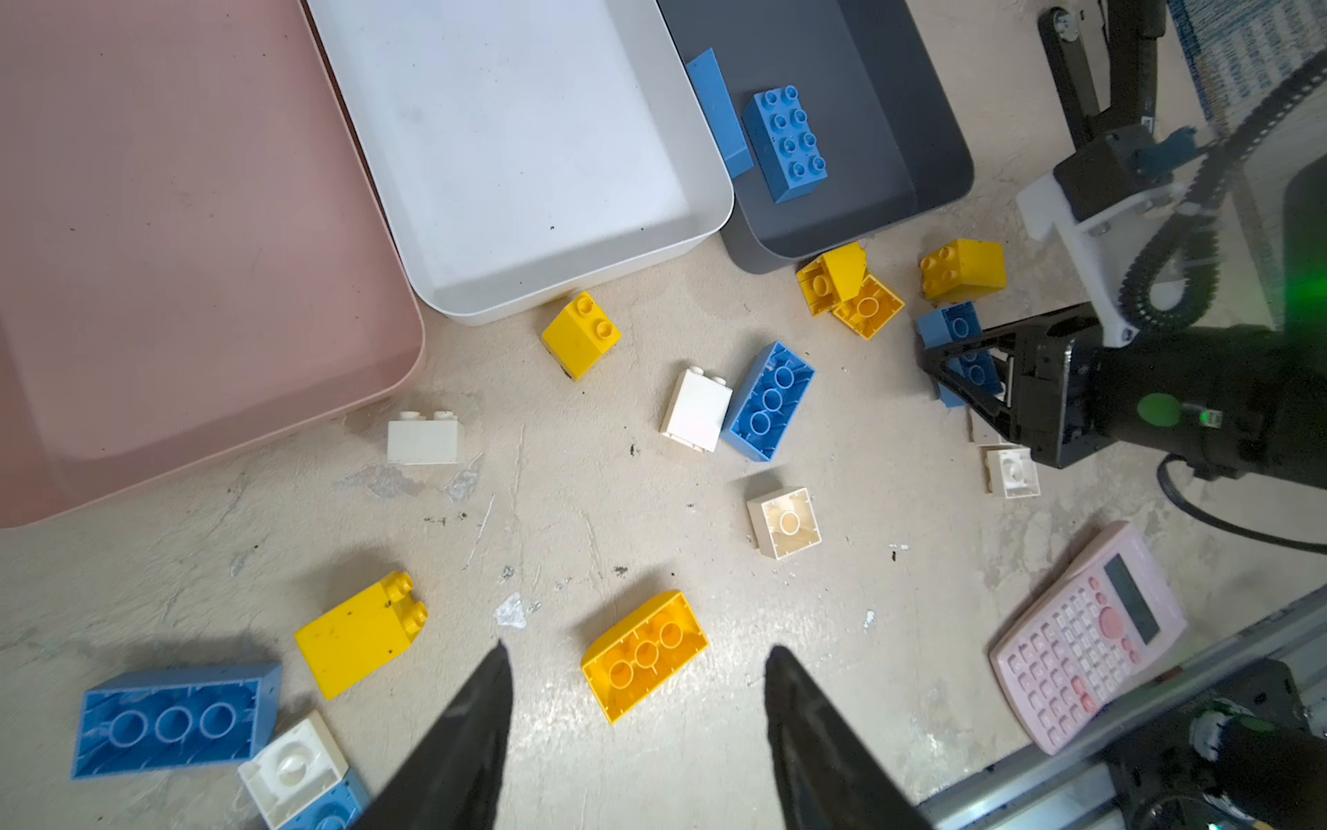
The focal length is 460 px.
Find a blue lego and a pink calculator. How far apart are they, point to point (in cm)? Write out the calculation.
Blue lego: at (168, 718), depth ≈ 20.1 cm
Pink calculator: at (1103, 624), depth ≈ 32.5 cm
Gap across the image ≈ 53.1 cm
Depth gap = 32.5 - 20.1 = 12.4 cm
Straight-line distance = sqrt(gap across the image^2 + depth gap^2) = sqrt(53.1^2 + 12.4^2) = 54.5 cm
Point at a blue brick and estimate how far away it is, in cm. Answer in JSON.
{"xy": [776, 122], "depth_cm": 30.3}
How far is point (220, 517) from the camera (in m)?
0.229
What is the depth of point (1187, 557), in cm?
37.3
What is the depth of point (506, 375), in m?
0.269
